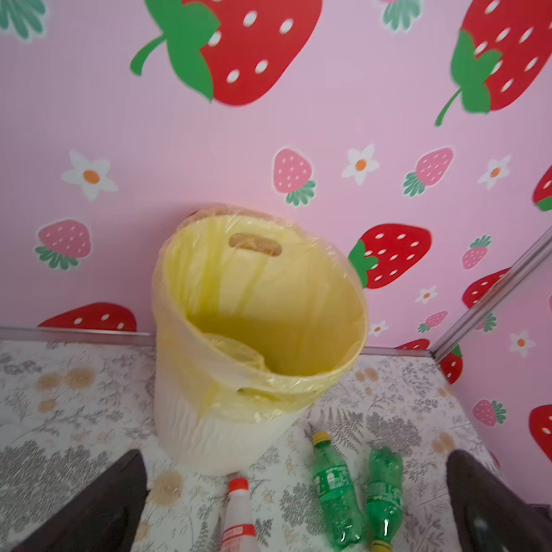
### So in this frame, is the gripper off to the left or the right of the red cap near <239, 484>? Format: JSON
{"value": "right"}

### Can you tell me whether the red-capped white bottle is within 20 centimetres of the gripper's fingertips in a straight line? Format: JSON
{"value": false}

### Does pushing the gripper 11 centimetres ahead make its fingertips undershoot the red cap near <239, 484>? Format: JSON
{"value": true}

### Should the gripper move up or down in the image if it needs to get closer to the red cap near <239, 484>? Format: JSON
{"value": "down"}

